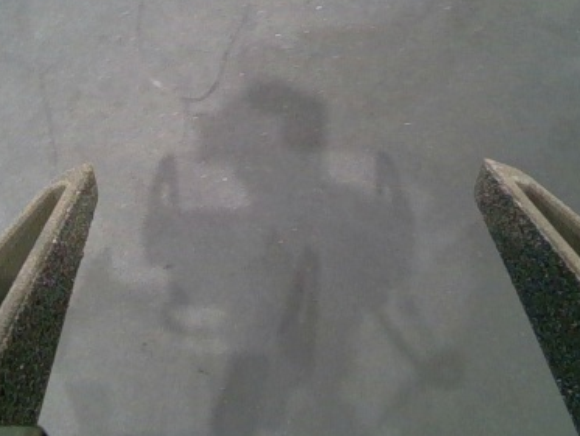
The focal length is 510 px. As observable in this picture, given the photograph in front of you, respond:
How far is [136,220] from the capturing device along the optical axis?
245 mm

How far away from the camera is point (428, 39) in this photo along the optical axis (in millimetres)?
231

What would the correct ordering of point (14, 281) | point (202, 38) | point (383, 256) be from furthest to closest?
point (383, 256), point (202, 38), point (14, 281)

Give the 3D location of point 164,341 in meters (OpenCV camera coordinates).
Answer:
(-0.066, 0.064, 0.259)

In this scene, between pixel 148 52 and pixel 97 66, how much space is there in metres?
0.026

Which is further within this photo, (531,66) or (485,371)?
(485,371)

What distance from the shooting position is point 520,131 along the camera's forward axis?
0.789 ft

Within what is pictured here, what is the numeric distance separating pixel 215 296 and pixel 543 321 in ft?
0.578

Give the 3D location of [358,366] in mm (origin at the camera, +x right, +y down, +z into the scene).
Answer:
(34, 76, 264)

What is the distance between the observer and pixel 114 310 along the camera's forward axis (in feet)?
0.838

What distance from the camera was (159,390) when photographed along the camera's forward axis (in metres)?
0.265

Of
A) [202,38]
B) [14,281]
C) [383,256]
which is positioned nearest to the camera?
[14,281]

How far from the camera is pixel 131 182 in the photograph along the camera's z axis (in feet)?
0.792

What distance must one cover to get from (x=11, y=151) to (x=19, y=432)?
0.701ft

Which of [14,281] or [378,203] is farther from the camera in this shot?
[378,203]

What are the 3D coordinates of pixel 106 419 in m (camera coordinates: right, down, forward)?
(-0.100, 0.109, 0.268)

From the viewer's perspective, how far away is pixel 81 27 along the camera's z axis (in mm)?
225

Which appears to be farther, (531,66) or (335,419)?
(335,419)

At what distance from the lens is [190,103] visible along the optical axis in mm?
234

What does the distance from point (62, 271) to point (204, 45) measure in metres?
0.157

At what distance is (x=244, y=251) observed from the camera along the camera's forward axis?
25.0 cm

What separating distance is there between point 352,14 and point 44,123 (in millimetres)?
154

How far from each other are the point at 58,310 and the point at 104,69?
16.4 centimetres
